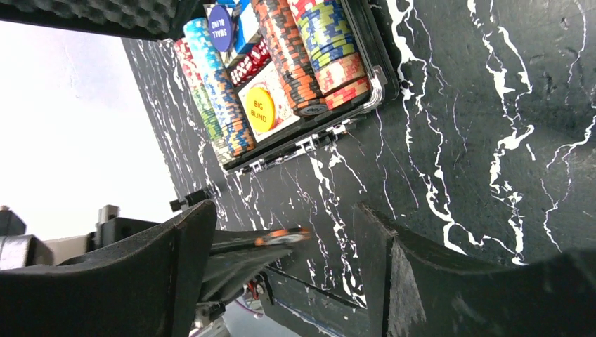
Please tell me the depth of the point at (x=458, y=64) as seen from the camera. ~207 mm.
I'd like the distance from the camera to the point at (x=372, y=126). ~276 mm.
How far away does the point at (x=372, y=28) sit from the point where this was shot? ~223 mm.
If you measured from the camera, how much farther would the point at (x=337, y=197) be than the point at (x=108, y=212)? ~133 mm.
Estimate the camera's range to the point at (x=249, y=40). ~318 mm.
